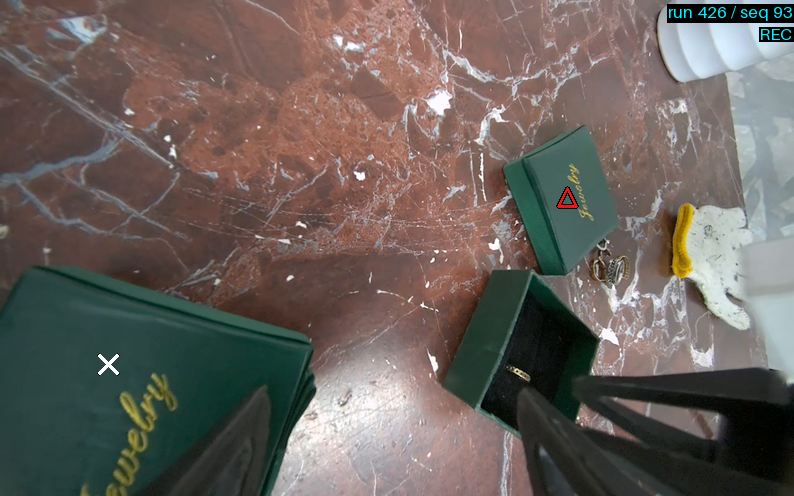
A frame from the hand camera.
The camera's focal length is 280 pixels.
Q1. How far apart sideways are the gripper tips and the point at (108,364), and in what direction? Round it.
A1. Estimate: 8 cm to the left.

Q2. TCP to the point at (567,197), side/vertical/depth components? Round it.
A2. I'd say 13 cm to the right, 3 cm up and 14 cm forward.

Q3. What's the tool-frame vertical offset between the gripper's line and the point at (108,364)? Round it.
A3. That's 2 cm up, gripper frame.

